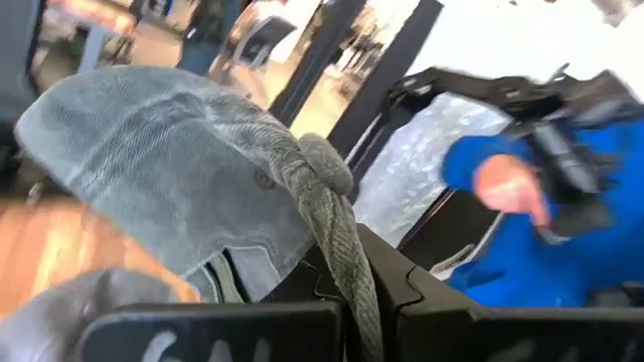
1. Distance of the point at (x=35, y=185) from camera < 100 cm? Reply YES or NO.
YES
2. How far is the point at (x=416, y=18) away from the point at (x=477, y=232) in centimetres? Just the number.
149
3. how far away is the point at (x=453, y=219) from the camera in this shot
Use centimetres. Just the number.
212
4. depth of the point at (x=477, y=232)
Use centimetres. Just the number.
194
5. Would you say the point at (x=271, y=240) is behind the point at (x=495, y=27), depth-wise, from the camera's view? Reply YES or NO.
NO
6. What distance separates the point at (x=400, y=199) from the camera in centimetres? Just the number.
246
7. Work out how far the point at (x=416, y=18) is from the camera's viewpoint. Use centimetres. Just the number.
224
